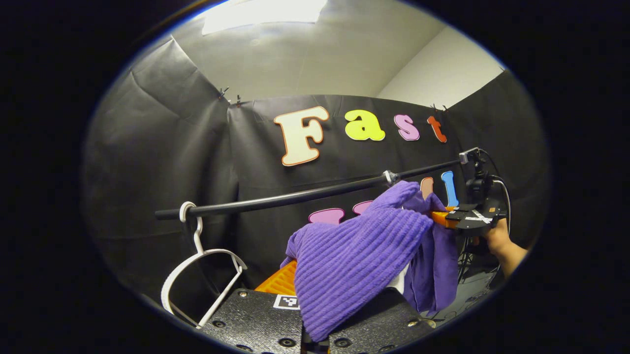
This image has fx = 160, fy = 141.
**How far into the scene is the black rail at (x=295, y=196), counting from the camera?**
21.3 cm

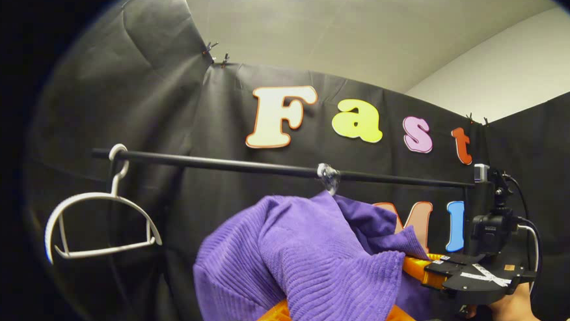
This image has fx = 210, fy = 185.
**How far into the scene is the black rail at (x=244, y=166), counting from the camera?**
30.5 cm

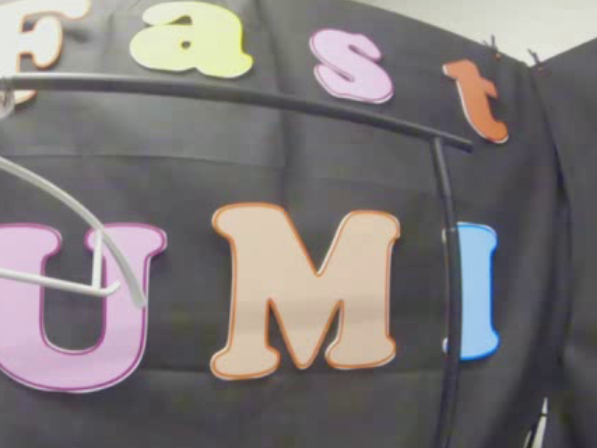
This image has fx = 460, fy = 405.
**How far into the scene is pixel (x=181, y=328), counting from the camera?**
63.5 cm

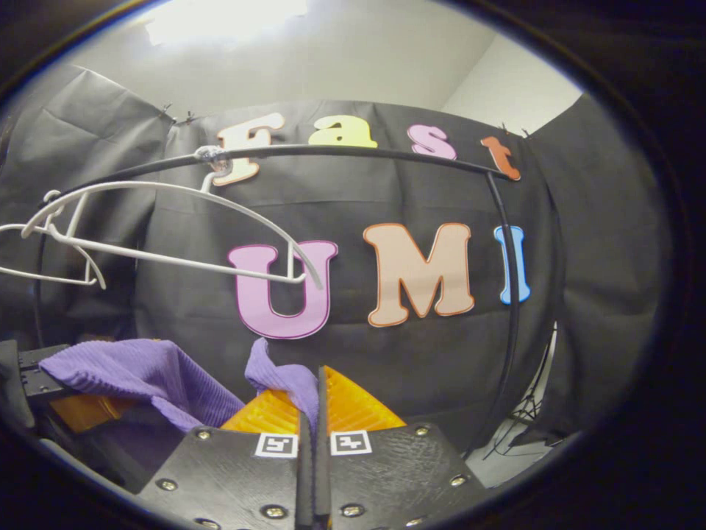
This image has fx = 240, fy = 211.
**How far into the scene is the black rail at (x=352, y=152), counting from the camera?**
29.9 cm

